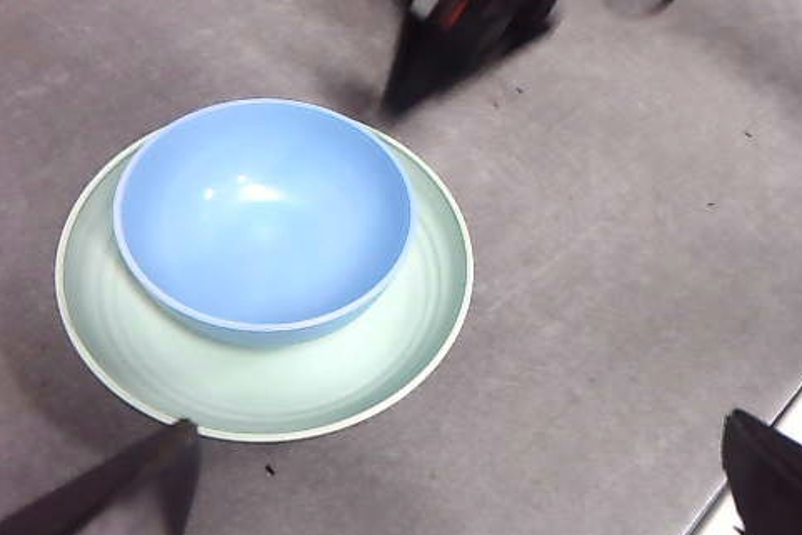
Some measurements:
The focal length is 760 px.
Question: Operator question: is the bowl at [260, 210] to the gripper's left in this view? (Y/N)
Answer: Y

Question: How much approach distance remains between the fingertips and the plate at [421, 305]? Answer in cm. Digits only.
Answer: 24.0

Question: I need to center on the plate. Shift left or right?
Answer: left

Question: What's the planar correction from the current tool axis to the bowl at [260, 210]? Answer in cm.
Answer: 10.8 to the left, 4.7 down

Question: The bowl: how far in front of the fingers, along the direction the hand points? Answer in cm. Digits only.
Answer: 27.6

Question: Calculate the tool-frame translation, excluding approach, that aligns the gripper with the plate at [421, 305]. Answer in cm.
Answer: 2.3 to the left, 8.6 down

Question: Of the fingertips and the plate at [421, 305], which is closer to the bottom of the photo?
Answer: the fingertips

